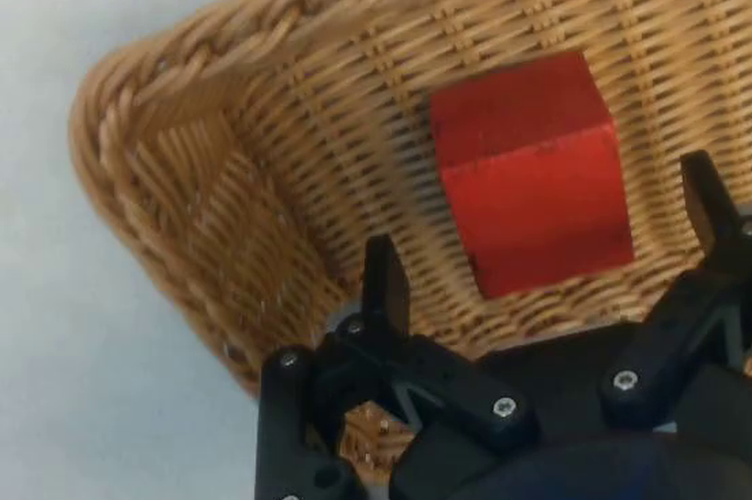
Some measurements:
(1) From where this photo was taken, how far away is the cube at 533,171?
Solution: About 22.5 cm from the camera.
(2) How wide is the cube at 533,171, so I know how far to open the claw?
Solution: My estimate is 4.8 cm.
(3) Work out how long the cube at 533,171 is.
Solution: Maybe 7.0 cm.
